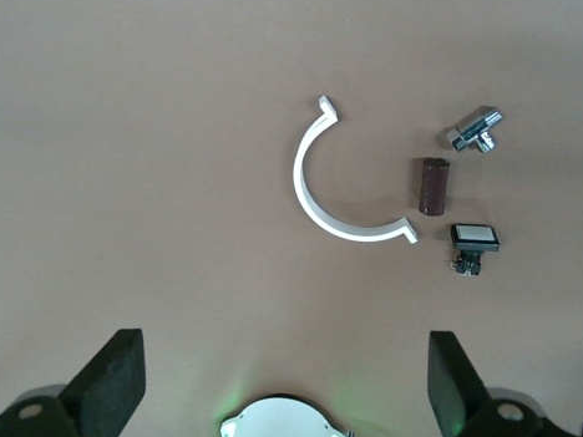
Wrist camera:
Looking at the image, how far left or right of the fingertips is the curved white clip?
4.5cm to the right.
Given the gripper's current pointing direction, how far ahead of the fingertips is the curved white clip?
40.6cm.
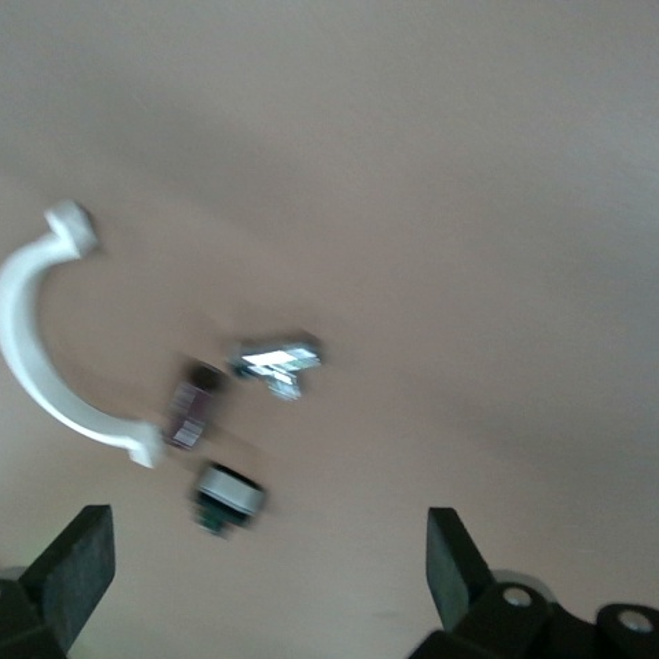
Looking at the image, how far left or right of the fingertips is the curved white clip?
14.1cm to the left.
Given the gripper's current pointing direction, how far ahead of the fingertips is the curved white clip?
19.0cm.
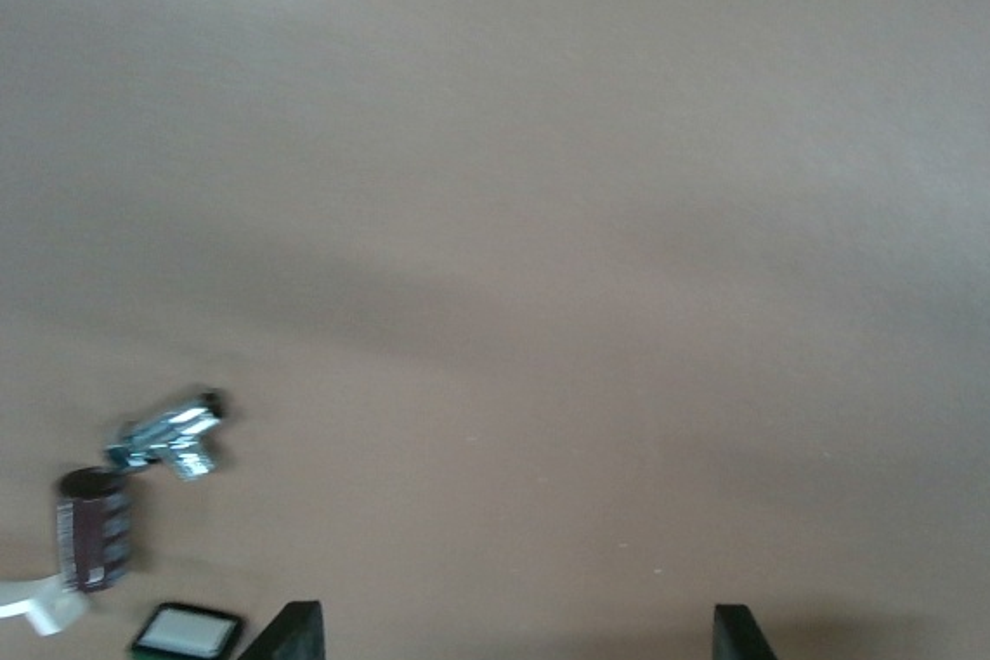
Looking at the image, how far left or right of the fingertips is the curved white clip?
26.9cm to the left.
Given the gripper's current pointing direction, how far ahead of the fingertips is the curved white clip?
19.6cm.
